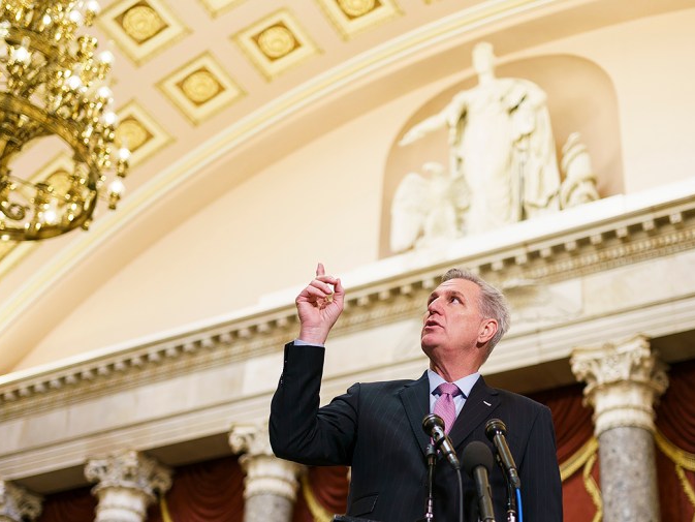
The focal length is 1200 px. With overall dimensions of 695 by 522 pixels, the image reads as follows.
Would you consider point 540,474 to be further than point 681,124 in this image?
No

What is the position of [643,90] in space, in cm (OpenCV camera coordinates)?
(259, -149, 1053)

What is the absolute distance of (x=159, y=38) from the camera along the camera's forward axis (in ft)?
39.1

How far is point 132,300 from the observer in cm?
1276

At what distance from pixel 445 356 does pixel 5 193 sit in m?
5.58

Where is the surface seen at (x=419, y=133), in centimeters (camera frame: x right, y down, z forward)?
(68, -120, 1136)

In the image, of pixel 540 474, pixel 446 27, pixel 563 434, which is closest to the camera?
pixel 540 474

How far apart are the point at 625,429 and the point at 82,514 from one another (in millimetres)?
5861

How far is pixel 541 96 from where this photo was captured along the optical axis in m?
10.7

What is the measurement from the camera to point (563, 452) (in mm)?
9309

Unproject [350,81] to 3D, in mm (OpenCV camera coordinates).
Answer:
(31, -1823, 12219)

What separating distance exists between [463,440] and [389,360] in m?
7.21

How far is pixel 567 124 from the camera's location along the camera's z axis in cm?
1087

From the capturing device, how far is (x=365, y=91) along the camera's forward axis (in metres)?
12.3

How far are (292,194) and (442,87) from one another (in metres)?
1.88

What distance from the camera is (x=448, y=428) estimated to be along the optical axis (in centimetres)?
288

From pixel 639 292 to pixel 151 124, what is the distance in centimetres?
566

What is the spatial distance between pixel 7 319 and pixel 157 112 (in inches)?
110

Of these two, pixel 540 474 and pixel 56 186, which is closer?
pixel 540 474

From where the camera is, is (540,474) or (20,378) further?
(20,378)

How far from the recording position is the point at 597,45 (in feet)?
36.7

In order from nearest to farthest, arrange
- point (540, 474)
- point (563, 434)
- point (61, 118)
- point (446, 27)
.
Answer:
point (540, 474), point (61, 118), point (563, 434), point (446, 27)

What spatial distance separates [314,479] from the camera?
10.6 meters
